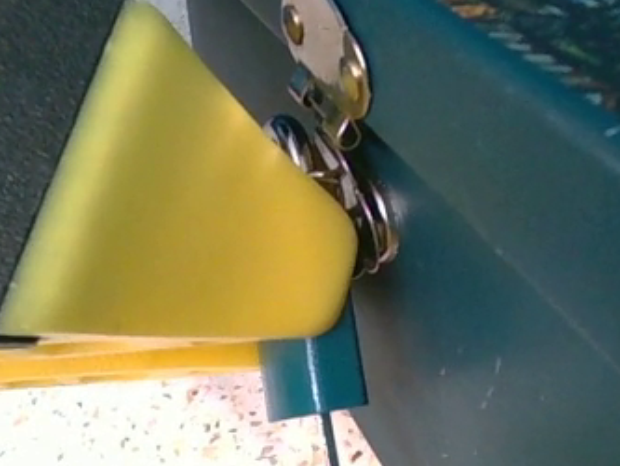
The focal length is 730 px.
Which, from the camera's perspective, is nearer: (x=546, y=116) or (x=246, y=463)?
(x=546, y=116)

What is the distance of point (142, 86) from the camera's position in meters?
0.076

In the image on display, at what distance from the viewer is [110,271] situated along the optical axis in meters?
0.073

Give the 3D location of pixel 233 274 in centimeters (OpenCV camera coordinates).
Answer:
(-0.9, 0.5, 8.3)

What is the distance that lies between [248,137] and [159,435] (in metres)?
0.149

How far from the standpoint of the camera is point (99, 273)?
0.236ft

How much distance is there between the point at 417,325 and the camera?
0.313 ft

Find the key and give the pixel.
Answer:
(332, 446)

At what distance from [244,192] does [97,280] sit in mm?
20

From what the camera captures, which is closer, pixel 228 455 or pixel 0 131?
pixel 0 131

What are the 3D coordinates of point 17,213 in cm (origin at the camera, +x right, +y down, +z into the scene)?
(-2.7, -0.2, 7.0)

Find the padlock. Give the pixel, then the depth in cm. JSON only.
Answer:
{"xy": [313, 373], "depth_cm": 9.4}

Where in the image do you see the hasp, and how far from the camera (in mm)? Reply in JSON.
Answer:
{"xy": [321, 38], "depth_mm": 92}

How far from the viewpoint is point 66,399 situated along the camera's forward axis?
0.233m

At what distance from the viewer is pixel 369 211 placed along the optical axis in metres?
0.095

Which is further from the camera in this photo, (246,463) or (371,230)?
(246,463)

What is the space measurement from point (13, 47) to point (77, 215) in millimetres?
17

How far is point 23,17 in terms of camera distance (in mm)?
73

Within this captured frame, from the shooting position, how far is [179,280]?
3.08 inches
